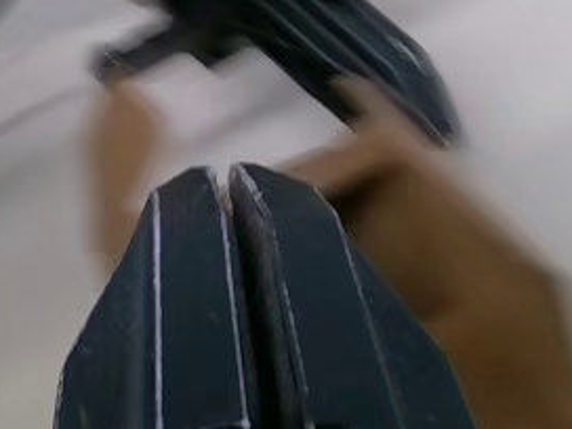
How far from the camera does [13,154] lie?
0.995ft

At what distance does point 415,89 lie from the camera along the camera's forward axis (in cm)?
23.9

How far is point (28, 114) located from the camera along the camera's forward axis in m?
0.31

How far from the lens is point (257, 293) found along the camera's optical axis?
0.242 feet

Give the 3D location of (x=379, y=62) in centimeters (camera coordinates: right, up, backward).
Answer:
(2.6, 4.4, -23.7)

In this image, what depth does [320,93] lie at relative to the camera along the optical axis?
234mm

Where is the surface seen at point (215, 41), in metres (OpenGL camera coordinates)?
(-0.021, 0.052, -0.241)

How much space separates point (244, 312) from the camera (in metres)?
0.07

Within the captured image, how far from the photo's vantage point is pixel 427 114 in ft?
0.78

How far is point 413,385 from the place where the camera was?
0.218 feet

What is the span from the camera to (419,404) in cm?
6.5
